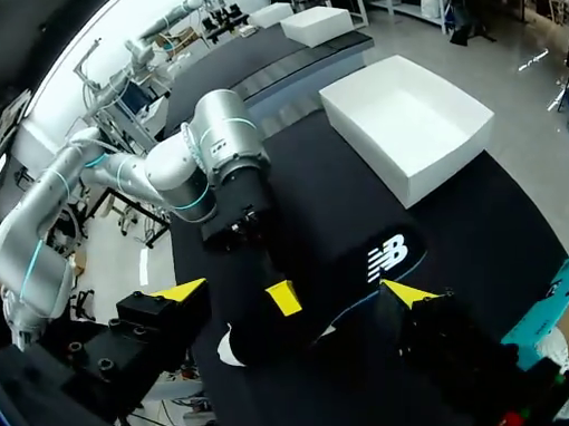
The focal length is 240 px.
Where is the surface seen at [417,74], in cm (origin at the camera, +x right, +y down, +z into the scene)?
(38.8, -40.2, 51.4)

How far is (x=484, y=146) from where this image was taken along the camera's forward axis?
0.437 m

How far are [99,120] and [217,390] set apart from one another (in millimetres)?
1948

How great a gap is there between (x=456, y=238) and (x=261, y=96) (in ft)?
3.268

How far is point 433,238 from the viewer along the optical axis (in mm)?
437

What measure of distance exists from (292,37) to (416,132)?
3.697 ft

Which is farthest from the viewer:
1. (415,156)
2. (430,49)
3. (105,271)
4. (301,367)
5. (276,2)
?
(276,2)

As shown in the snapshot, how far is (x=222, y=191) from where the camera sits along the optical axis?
29.7 centimetres

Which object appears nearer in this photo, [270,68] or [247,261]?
[247,261]

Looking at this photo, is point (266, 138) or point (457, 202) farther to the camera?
point (266, 138)

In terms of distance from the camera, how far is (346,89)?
0.593m

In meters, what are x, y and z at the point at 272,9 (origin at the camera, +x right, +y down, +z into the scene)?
(-0.130, -1.792, 1.491)

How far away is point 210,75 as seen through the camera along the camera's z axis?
140.3cm

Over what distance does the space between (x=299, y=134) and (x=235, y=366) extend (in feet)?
2.331

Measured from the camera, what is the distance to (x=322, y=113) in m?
0.744

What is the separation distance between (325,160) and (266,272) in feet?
1.558

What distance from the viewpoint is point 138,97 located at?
8.011 ft

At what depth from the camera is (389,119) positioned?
61.5cm

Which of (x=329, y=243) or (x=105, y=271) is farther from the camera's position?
(x=105, y=271)

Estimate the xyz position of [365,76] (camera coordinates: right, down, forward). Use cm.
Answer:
(23.6, -40.1, 57.6)

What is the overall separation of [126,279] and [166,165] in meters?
2.362

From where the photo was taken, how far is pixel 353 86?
59.1 centimetres

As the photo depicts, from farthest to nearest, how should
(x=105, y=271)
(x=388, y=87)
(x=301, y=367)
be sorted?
(x=105, y=271) → (x=388, y=87) → (x=301, y=367)
